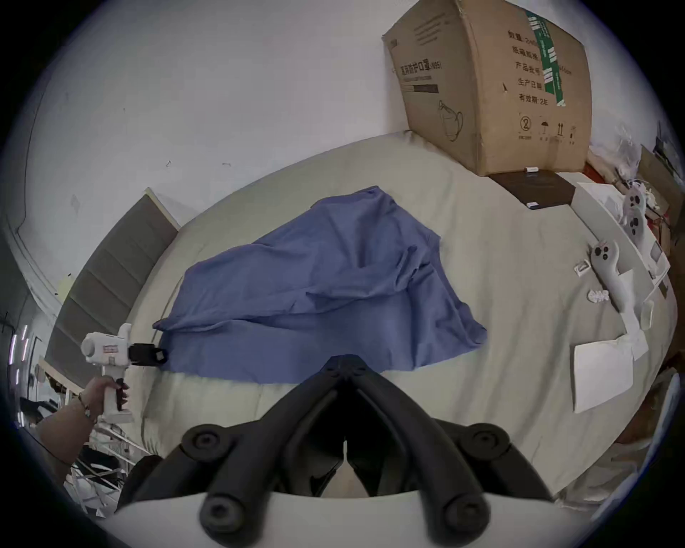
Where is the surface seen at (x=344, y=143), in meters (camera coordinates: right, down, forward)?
(0.010, -0.623, 0.842)

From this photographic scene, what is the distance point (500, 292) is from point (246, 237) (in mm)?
572

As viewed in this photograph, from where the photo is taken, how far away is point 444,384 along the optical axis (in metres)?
0.173

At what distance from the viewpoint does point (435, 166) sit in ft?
1.510

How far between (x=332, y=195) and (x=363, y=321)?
377mm

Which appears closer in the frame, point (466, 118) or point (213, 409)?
point (213, 409)

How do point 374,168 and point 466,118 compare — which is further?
point 374,168

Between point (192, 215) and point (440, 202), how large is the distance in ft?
4.501

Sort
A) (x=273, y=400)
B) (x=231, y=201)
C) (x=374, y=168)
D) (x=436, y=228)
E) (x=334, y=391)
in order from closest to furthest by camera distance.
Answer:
1. (x=334, y=391)
2. (x=273, y=400)
3. (x=436, y=228)
4. (x=374, y=168)
5. (x=231, y=201)

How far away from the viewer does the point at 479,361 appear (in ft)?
0.568

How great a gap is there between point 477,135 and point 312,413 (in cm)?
55.6

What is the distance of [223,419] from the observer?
0.208 m

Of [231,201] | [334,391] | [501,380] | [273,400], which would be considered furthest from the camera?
[231,201]

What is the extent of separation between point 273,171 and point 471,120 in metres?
0.907

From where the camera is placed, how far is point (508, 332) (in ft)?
0.582

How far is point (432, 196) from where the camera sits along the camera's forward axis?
1.225ft

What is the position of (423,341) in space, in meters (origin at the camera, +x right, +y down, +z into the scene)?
(0.088, 0.073, 0.202)

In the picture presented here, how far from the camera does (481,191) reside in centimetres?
34.2

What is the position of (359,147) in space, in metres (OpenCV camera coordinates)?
(0.073, -0.528, 0.735)

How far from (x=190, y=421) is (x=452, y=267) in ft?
1.580

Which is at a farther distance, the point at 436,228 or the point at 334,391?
the point at 436,228

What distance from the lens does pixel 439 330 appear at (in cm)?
20.5

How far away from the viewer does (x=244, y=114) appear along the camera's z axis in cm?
67.3
